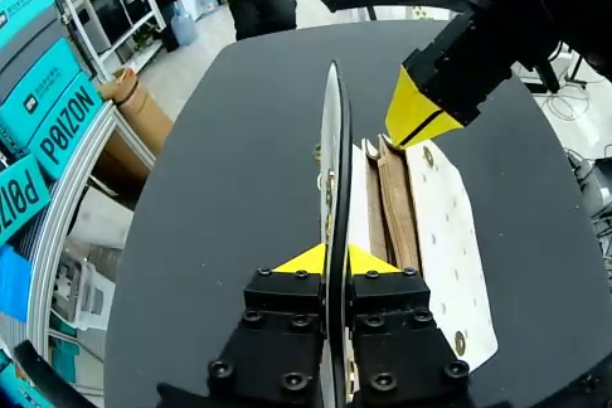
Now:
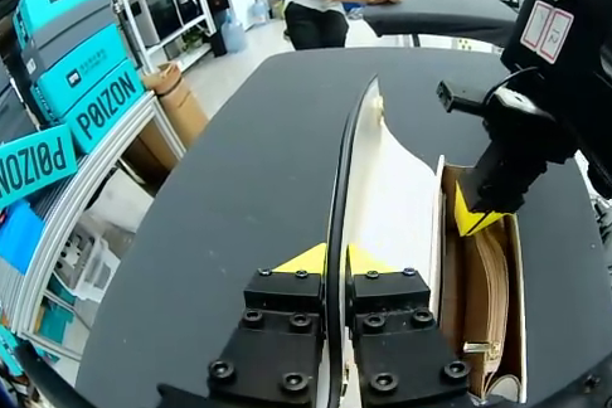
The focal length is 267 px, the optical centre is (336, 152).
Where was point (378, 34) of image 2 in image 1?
[332, 10]
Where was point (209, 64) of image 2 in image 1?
[163, 61]
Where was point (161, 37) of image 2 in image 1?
[112, 41]
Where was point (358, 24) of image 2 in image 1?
[309, 1]
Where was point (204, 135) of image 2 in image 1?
[171, 139]
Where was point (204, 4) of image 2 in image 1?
[151, 0]
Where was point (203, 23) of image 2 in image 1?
[152, 19]
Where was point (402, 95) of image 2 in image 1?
[366, 73]
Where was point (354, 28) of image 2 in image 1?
[305, 6]
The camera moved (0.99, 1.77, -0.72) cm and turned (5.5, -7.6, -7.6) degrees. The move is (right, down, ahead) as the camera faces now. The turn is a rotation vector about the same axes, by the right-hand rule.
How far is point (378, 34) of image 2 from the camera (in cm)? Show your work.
Same point in image 1: (332, 10)
Lens distortion: too large to triangulate
Estimated depth ≈ 100.8 cm
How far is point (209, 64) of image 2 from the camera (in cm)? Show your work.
Same point in image 1: (163, 61)
Lens distortion: too large to triangulate
Estimated depth ≈ 325.2 cm
